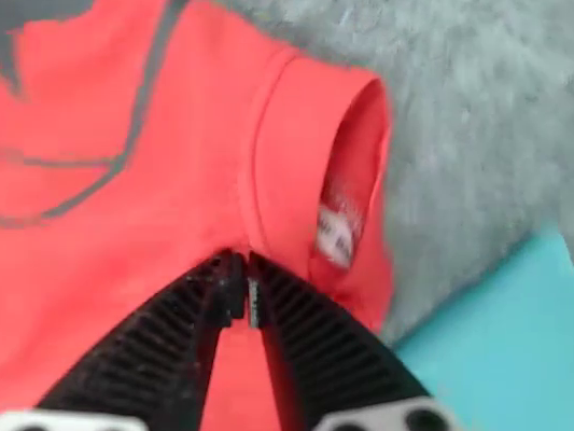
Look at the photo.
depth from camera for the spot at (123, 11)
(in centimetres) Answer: I'd say 12.1 centimetres.
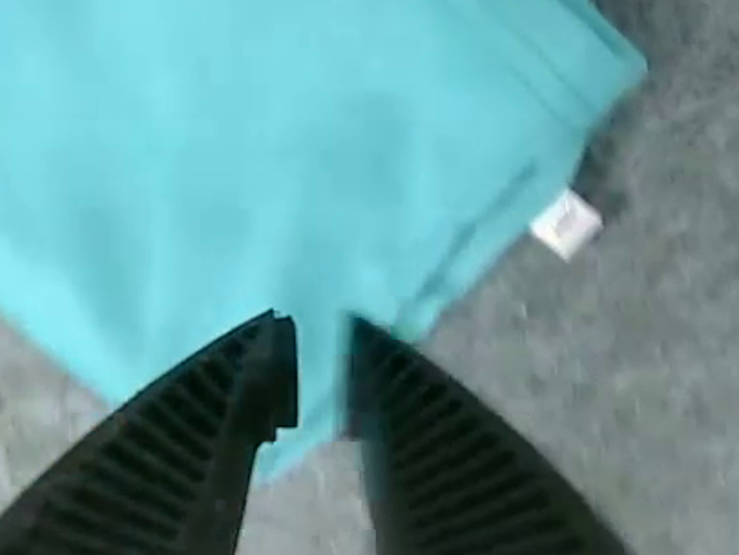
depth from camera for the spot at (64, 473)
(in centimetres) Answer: I'd say 9.7 centimetres.
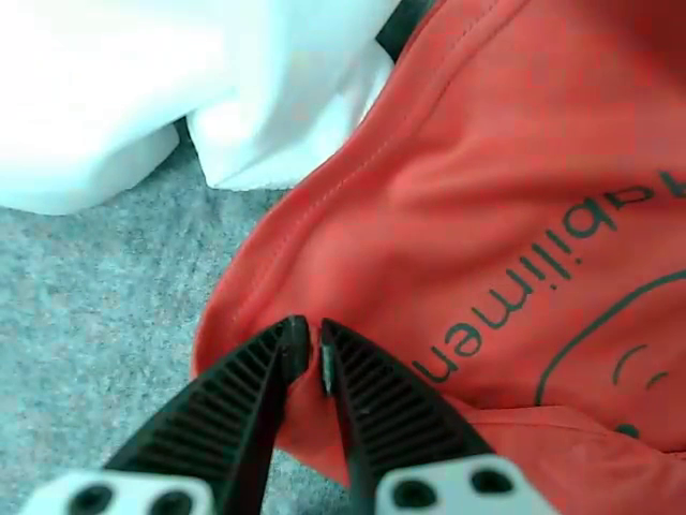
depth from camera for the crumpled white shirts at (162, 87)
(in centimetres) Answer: I'd say 11.3 centimetres.
